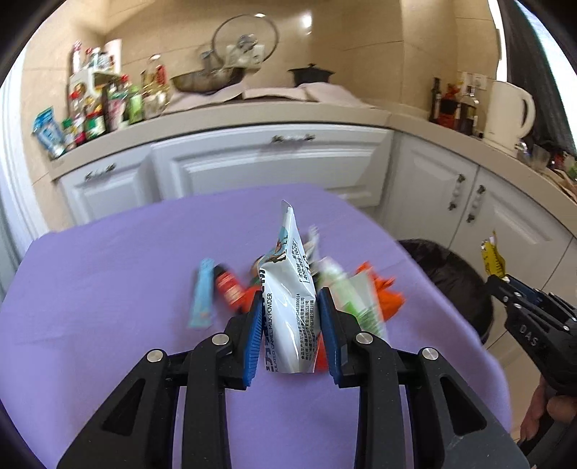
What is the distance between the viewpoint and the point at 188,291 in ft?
0.739

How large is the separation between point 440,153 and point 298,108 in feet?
1.484

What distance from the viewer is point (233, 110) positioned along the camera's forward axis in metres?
0.501

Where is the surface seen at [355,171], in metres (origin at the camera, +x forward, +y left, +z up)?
(0.709, -0.218, 0.243)

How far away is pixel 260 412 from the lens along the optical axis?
0.429 feet

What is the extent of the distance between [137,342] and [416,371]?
23.2cm

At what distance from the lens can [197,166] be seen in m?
0.532

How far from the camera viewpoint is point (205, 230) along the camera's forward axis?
0.319 m

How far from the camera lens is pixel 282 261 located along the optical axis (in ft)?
0.368

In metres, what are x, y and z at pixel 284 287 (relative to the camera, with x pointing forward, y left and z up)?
(0.112, 0.004, -0.023)

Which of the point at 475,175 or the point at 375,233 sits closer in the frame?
the point at 375,233

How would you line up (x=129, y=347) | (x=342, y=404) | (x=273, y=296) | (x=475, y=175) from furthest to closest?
(x=475, y=175)
(x=129, y=347)
(x=342, y=404)
(x=273, y=296)

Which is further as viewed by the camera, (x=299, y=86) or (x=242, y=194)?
(x=299, y=86)

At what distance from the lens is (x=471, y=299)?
33.5 cm

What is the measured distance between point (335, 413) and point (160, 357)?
0.139 m

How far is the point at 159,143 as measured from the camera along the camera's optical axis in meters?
0.462

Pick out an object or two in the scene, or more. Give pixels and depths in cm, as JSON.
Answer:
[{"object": "light blue sachet", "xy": [202, 299], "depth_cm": 20.9}, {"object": "white milk powder pouch", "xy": [288, 299], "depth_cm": 10.9}, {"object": "red-labelled bottle", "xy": [227, 288], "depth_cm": 21.0}]

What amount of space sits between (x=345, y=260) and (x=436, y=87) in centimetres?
99.5
